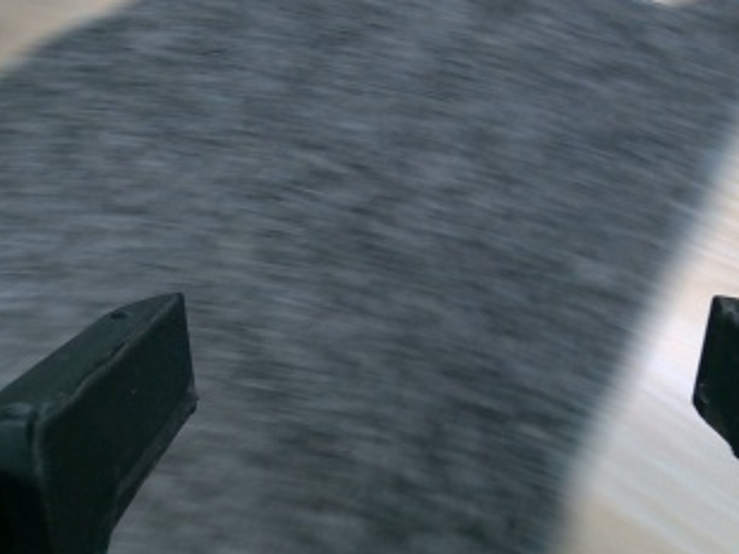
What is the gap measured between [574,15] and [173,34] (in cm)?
17.3

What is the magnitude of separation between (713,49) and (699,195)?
7.9 centimetres

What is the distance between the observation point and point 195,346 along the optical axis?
155 millimetres

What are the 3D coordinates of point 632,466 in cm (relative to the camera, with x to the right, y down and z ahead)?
(6.7, 4.8, 12.9)

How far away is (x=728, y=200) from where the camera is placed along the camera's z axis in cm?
16.6

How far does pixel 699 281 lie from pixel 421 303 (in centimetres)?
8.5

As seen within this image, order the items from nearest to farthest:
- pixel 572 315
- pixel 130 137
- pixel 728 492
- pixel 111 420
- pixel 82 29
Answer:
pixel 111 420 < pixel 728 492 < pixel 572 315 < pixel 130 137 < pixel 82 29

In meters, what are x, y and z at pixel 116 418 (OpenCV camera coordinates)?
(-0.032, 0.018, 0.068)

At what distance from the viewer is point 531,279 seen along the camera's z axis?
6.20 inches

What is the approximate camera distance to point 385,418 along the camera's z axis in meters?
0.140

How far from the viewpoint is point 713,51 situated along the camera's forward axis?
7.94 inches

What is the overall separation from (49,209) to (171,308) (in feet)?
0.440

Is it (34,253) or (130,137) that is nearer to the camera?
(34,253)

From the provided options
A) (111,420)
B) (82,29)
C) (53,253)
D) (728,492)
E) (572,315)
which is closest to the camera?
(111,420)

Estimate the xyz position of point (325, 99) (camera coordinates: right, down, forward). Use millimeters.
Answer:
(-17, -69, 202)

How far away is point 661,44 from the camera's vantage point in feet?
0.675

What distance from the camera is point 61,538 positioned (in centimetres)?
5.9

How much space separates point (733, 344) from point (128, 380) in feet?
0.283

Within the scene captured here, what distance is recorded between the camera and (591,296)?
0.503ft

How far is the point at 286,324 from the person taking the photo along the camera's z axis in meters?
0.156

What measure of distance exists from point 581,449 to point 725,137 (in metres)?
0.128

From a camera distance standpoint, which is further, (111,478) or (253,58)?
(253,58)

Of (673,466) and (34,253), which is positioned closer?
(673,466)
